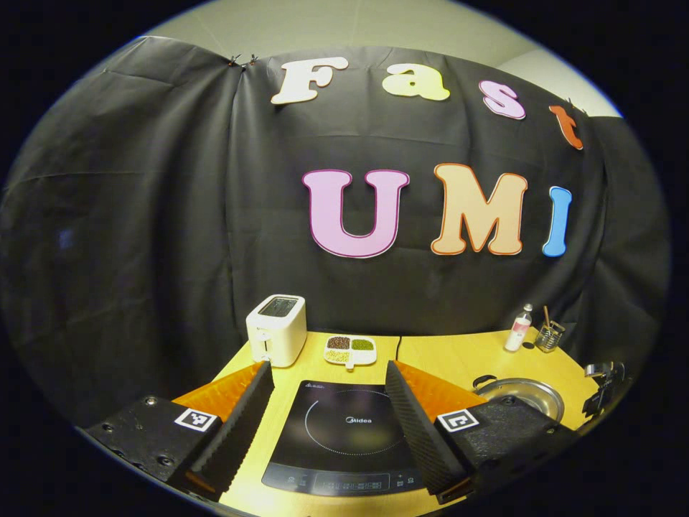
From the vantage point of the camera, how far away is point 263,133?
62.9 cm

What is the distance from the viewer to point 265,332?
1.584ft

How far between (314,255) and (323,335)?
30.0cm

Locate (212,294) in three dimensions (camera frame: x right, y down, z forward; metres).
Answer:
(-0.439, 0.133, 0.664)

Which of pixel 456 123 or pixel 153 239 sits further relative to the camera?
pixel 456 123

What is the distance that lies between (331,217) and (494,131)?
2.149ft

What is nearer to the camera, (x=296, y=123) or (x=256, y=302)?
(x=296, y=123)

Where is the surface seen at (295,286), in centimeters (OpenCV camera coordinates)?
(-15.9, 10.2, 72.4)

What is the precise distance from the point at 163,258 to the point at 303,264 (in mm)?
436

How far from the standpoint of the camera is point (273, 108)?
0.611 metres

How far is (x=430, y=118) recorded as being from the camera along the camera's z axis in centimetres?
55.5

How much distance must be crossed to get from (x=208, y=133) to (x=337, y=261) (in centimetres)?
67.0

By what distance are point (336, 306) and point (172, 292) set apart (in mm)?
525

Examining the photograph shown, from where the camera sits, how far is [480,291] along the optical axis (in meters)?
0.667

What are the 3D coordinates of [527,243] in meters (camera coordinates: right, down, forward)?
(0.627, -0.060, 0.599)

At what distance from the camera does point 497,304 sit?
670 mm

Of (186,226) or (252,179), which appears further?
(252,179)

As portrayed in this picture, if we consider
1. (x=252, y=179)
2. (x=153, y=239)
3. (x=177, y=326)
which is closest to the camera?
(x=153, y=239)

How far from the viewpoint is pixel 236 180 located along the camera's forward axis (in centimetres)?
66.7

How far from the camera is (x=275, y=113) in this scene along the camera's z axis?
615 mm

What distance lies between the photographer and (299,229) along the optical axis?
689 mm

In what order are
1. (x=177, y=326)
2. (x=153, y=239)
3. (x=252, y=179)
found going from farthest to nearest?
(x=252, y=179), (x=177, y=326), (x=153, y=239)

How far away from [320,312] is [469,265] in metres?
0.516
